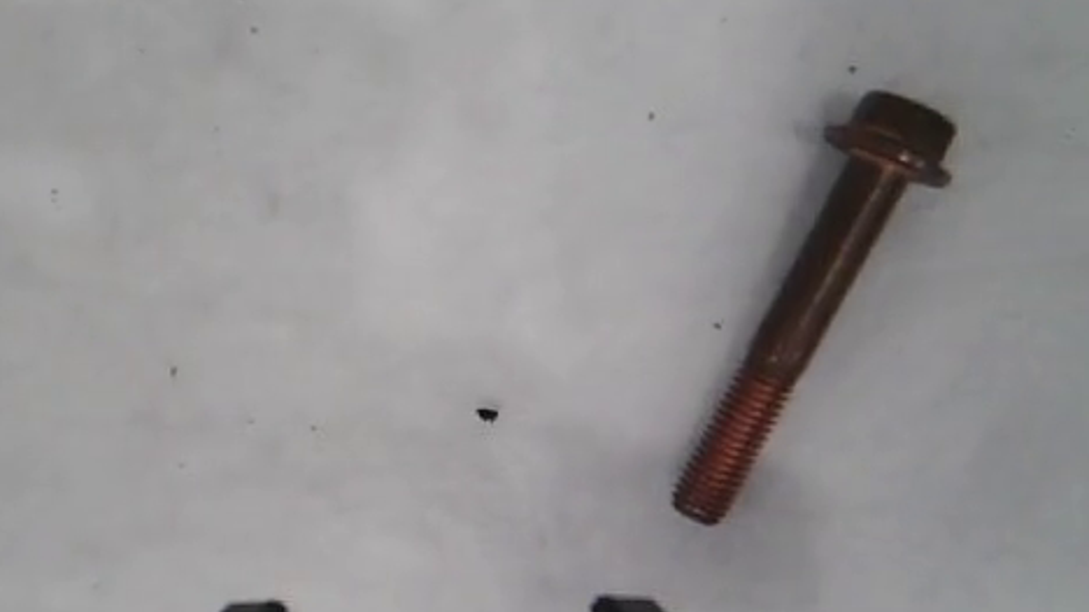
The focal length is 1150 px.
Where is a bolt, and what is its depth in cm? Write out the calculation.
Location: (813, 308)
Endpoints: (694, 445), (921, 105)
Size in pixels = sqrt((921 - 694)^2 + (445 - 105)^2) = 409 px
True size: about 6.6 cm
Depth = focal length * true size / size in pixels = 1150 * 6.6 / 409 = 18.6 cm
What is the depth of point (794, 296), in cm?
18.6
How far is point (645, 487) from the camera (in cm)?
20.4
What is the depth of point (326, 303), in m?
0.217
